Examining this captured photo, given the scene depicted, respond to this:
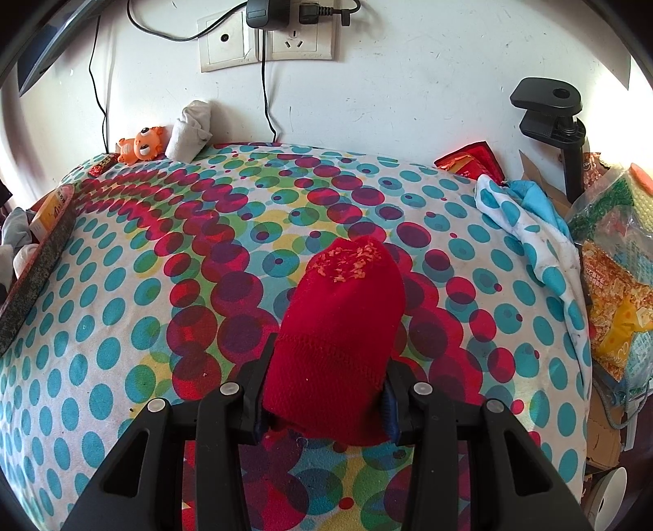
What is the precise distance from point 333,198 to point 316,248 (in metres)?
0.064

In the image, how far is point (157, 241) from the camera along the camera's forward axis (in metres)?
0.181

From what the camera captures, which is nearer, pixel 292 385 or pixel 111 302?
pixel 292 385

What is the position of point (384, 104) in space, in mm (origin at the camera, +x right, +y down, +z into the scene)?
(66, -183, 238)

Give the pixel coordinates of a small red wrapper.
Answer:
[104,163]

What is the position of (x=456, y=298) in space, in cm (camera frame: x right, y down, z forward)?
(8.6, 2.0, 14.8)

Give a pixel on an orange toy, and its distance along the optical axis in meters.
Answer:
[142, 143], 0.275 meters

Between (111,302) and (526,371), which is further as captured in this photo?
(111,302)

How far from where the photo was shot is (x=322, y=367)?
0.247ft

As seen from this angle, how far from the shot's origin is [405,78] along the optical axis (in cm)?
20.8

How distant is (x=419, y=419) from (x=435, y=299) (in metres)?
0.097

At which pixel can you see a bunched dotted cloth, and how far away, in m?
[527,229], 0.160 m

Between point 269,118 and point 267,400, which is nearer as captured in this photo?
point 267,400

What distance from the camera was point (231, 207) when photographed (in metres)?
0.208

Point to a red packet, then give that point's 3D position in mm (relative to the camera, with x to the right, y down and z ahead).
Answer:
(474, 159), at (171, -125, 239)

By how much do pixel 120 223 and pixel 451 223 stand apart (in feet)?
1.079

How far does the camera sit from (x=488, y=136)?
227 millimetres

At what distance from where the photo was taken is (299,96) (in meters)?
0.247

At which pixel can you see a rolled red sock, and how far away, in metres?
(339, 327), 0.083 metres

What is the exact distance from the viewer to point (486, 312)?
0.461ft

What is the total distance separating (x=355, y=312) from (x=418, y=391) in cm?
3.6

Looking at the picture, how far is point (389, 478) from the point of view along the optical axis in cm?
8.1

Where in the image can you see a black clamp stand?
(559, 122)
